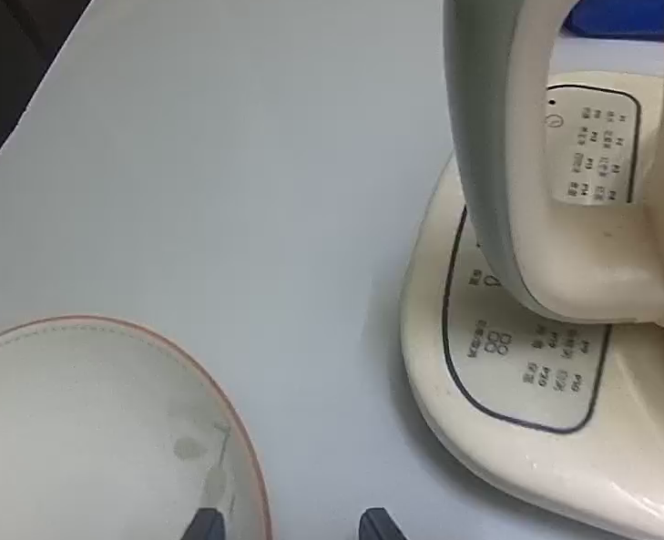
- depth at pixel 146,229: 12 inches
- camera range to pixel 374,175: 12 inches
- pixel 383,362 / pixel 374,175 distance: 4 inches
